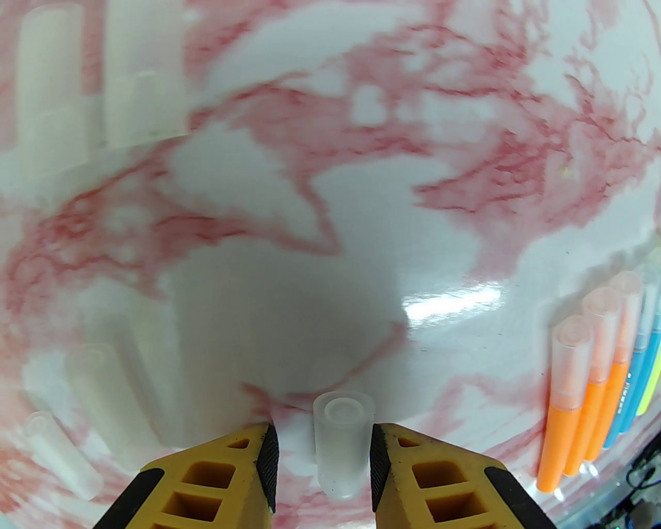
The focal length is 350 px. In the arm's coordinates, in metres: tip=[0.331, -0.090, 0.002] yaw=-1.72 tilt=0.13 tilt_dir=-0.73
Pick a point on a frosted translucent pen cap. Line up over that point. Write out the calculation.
Frosted translucent pen cap: pixel (343, 416)
Spot straight below the gripper: (303, 427)
Gap right in the picture ≈ 0.010 m
Gap up in the picture ≈ 0.010 m
Picture right, in the arm's axes = (cos(yaw), sin(yaw)) = (cos(-1.72), sin(-1.72)) = (-0.149, -0.989)
Picture up, in the arm's axes = (-sin(yaw), cos(yaw)) = (0.989, -0.149)
Move = gap right * picture right + gap up * picture up = 0.010 * (-0.149, -0.989) + 0.010 * (0.989, -0.149) = (0.008, -0.011) m
New position = tip + move = (0.331, -0.090) + (0.008, -0.011) = (0.339, -0.101) m
Distance to move = sqrt(0.008^2 + (-0.011)^2) = 0.014 m
Already lined up (within 0.02 m)? 0.014 < 0.02, so yes
